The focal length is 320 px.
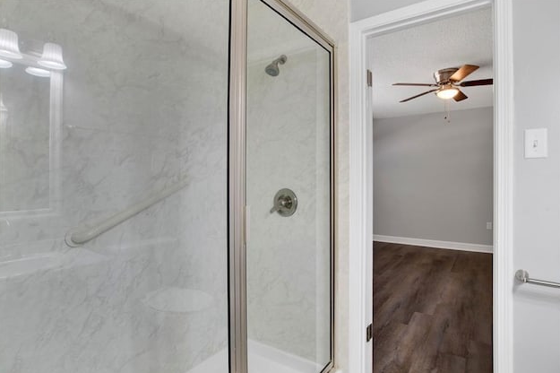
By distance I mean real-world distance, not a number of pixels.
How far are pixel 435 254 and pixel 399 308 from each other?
2.48 metres

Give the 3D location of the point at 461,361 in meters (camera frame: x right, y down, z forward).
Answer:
(1.21, 1.16, 2.15)

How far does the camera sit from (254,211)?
140 centimetres

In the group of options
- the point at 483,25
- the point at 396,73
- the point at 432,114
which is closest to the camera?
the point at 483,25

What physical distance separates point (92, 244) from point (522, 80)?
6.63 ft

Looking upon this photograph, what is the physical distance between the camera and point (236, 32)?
1270 millimetres

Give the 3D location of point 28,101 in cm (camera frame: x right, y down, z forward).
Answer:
(-104, -35, 133)

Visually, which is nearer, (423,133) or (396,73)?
(396,73)

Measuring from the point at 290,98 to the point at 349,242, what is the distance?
0.84 meters

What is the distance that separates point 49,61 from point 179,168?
751 mm

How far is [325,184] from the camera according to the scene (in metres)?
1.80

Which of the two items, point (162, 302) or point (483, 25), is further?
point (483, 25)

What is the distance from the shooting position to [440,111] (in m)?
5.39

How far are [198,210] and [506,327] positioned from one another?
1573mm

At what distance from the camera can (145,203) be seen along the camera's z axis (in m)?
1.68

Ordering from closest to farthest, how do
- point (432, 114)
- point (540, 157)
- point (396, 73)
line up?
point (540, 157) → point (396, 73) → point (432, 114)

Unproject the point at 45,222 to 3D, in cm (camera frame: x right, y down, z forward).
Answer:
(-102, 16, 139)

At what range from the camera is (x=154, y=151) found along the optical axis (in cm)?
173

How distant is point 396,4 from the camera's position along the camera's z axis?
163 cm

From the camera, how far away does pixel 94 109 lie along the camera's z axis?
154cm

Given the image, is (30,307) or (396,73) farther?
(396,73)

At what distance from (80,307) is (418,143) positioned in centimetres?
547

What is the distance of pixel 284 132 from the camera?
5.33 feet
